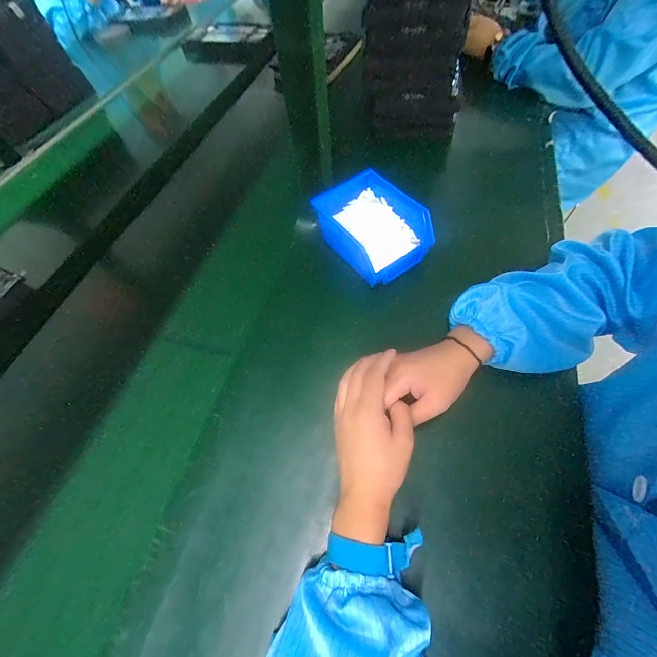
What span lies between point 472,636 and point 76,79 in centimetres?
125.7

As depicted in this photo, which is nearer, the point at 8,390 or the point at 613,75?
the point at 8,390

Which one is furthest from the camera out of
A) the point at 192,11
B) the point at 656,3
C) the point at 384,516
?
the point at 192,11

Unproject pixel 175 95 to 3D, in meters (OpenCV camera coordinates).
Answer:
(-0.585, -0.889, 1.169)

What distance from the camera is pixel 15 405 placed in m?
0.43

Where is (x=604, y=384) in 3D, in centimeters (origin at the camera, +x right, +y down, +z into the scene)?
(29.2, 5.9, 32.3)

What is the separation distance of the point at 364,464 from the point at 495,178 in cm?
55.0

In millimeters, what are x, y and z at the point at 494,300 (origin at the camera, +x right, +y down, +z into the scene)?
(176, -30, 324)

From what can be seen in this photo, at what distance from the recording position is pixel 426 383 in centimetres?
30.3

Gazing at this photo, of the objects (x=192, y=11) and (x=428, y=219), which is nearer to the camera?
(x=428, y=219)

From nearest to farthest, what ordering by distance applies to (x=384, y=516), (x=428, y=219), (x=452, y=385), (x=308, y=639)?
1. (x=308, y=639)
2. (x=384, y=516)
3. (x=452, y=385)
4. (x=428, y=219)

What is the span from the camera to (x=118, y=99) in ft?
3.77

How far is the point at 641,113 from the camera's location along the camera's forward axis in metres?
0.69

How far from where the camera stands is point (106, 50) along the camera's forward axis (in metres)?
1.03

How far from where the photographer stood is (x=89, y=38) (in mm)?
1025

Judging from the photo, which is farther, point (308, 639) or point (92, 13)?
point (92, 13)

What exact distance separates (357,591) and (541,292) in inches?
13.26

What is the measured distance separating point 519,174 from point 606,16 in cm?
34.1

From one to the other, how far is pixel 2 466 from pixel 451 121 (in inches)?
34.81

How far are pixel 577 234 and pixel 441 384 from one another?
1.65 meters

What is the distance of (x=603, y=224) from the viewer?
1.43 metres

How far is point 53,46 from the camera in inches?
28.02

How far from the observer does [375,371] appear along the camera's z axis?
1.011ft
